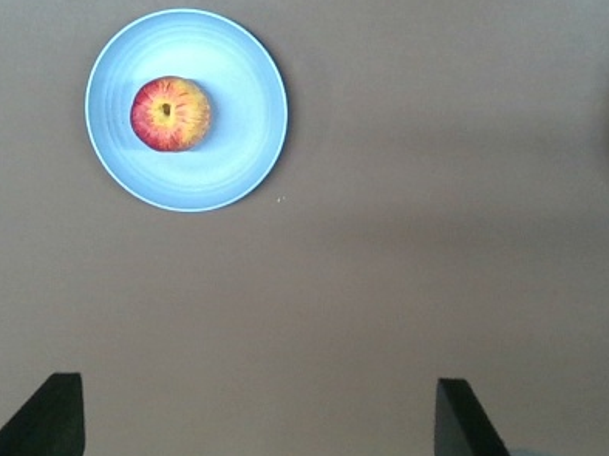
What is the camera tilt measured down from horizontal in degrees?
74
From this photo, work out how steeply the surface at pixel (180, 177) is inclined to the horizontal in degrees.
13
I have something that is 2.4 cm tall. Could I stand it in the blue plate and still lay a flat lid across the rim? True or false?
False
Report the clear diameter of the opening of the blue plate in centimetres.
18.6
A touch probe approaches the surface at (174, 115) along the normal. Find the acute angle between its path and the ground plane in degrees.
84
